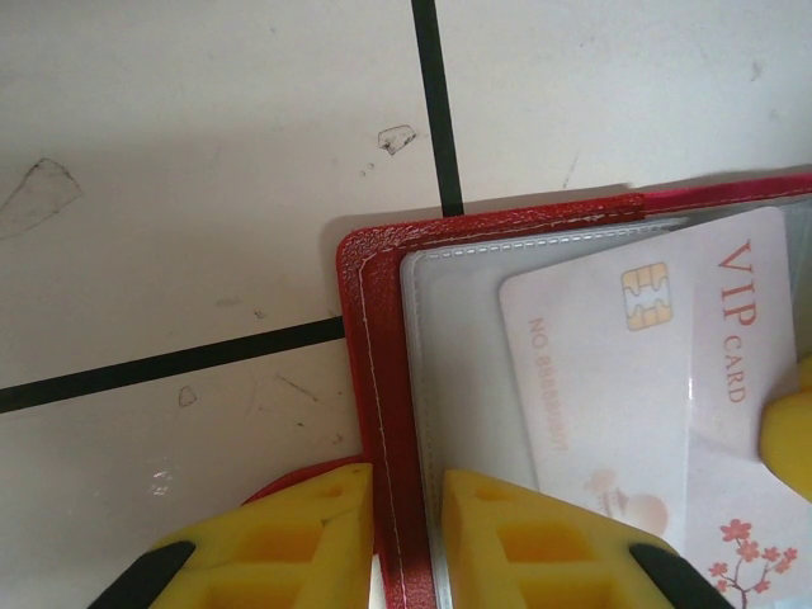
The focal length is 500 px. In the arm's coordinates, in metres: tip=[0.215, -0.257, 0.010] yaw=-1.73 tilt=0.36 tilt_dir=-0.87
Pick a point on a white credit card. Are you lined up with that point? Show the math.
White credit card: at (635, 382)
Going straight down, the gripper lands at: (411, 490)
Gap right in the picture ≈ 0.041 m
Gap up in the picture ≈ 0.020 m
Picture right, in the arm's axes = (cos(yaw), sin(yaw)) = (cos(-1.73), sin(-1.73)) = (-0.159, -0.987)
Picture up, in the arm's axes = (-sin(yaw), cos(yaw)) = (0.987, -0.159)
Move = gap right × picture right + gap up × picture up = 0.041 × (-0.159, -0.987) + 0.020 × (0.987, -0.159) = (0.013, -0.044) m
Target = tip + move = (0.215, -0.257) + (0.013, -0.044) = (0.228, -0.301) m
Distance to move = √(0.013² + (-0.044)²) = 0.046 m
Lined up (within 0.02 m)? 0.046 ≥ 0.02, so no
